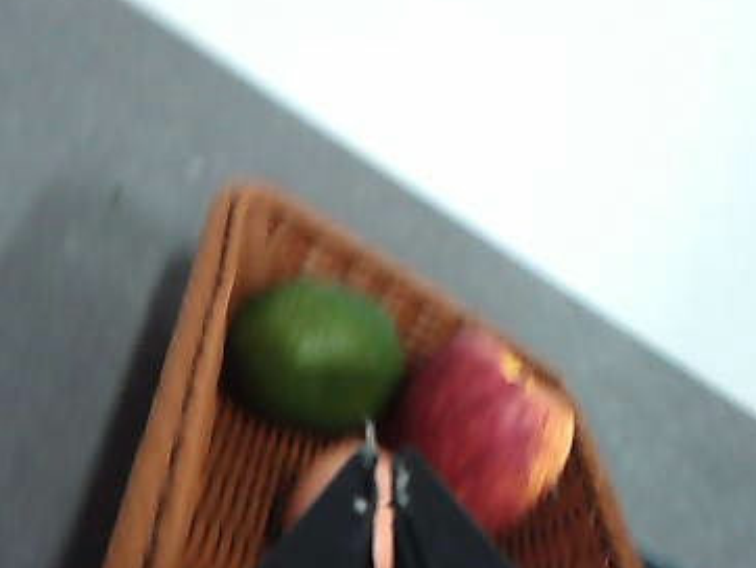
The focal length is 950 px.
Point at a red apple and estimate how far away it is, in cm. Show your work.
Location: (479, 414)
Edge pixels: (424, 364), (550, 489)
Apparent span = √((550 − 424)² + (489 − 364)²) = 177 px
Actual span ≈ 6.9 cm
Distance from the camera = focal length × actual span ÷ apparent span = 950 × 6.9 ÷ 177 = 37.0 cm
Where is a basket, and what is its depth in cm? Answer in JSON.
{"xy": [178, 514], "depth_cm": 22.6}
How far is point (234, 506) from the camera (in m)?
0.324
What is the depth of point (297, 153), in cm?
67.3
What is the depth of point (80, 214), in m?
0.432
